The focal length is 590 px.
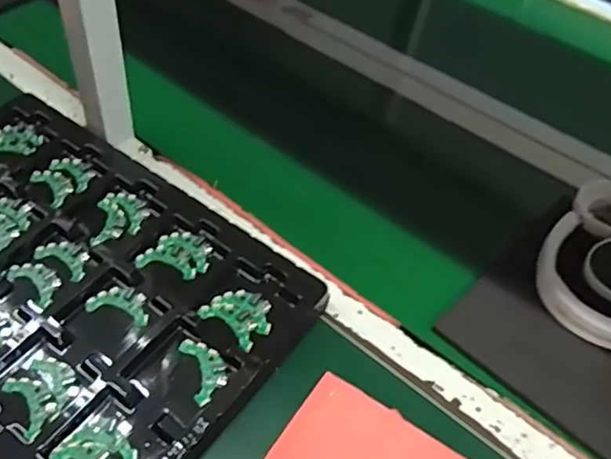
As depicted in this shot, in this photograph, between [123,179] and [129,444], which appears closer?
[129,444]

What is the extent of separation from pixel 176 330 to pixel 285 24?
1.901ft

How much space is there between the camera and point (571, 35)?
110.3cm

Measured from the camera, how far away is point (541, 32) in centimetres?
112.7

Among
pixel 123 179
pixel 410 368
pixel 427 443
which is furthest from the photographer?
pixel 123 179

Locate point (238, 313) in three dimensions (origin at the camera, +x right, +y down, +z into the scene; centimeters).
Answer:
(-6.4, 8.0, 54.8)

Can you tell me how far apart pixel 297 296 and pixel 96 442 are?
0.222m

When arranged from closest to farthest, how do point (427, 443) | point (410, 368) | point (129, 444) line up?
point (129, 444) → point (427, 443) → point (410, 368)

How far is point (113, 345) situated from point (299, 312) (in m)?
0.176

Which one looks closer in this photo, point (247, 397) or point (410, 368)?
point (247, 397)

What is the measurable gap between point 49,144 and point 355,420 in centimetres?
45.4

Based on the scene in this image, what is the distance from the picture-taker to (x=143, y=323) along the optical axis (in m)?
0.532

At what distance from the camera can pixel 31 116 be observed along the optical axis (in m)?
0.678

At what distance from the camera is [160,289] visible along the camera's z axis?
55.3cm

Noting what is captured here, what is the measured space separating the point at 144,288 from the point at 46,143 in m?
0.240

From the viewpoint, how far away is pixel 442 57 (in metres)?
1.295

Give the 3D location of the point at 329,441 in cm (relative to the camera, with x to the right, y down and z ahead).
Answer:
(1.9, 18.0, 49.4)

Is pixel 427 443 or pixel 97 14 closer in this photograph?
pixel 427 443

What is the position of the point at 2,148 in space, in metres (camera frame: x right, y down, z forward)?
(-0.354, -0.095, 0.658)

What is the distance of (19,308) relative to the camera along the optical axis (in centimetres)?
51.3

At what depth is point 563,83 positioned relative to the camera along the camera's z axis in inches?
49.63

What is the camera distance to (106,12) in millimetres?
579

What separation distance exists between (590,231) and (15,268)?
587 millimetres
